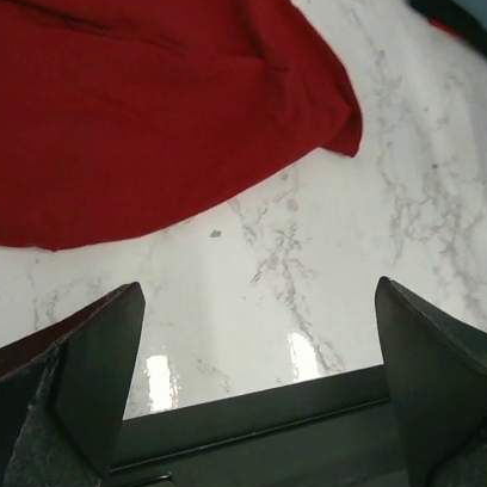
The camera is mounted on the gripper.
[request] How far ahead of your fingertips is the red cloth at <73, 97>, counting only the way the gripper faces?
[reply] 23.9 centimeters.
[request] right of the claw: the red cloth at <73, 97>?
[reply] Nope.
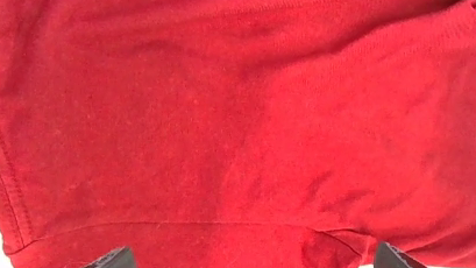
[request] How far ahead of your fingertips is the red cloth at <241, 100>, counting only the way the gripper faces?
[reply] 14.1 centimeters.
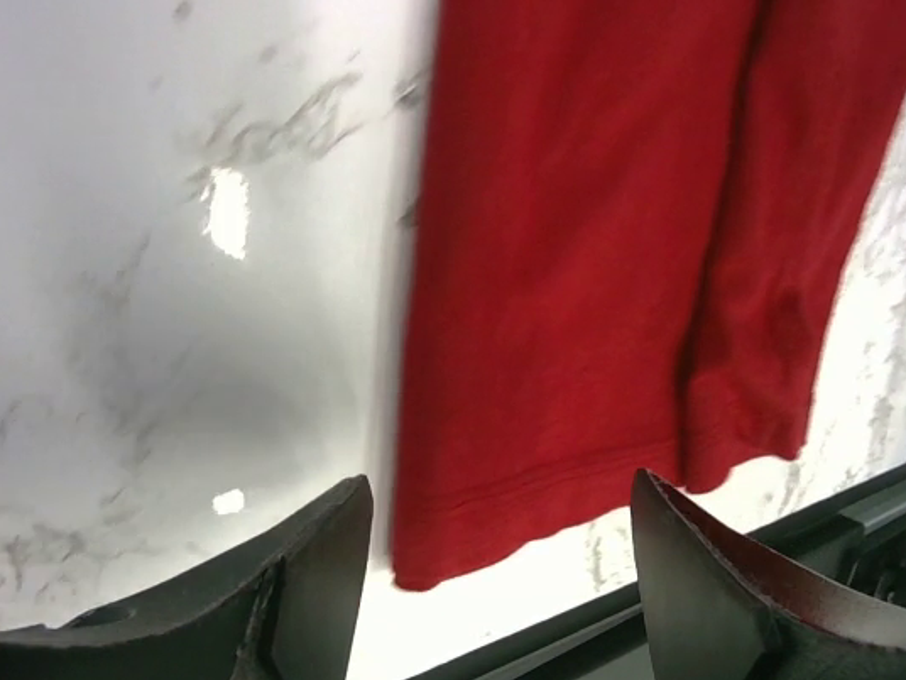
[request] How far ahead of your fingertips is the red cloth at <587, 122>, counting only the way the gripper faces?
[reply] 7.9 centimeters.
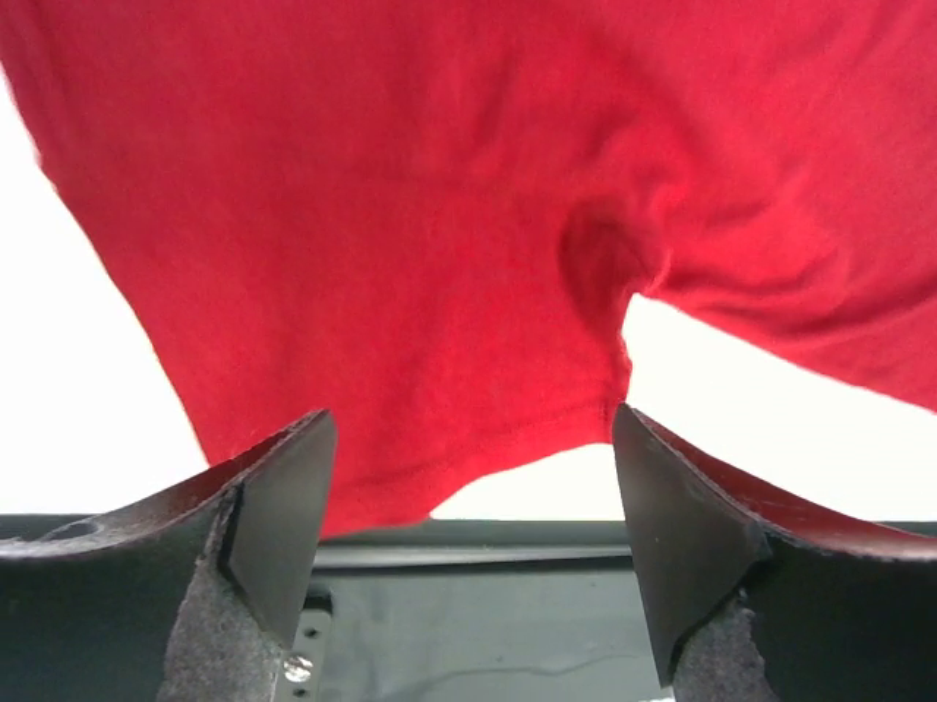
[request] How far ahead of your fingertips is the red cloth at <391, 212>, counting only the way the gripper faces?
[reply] 9.6 centimeters.
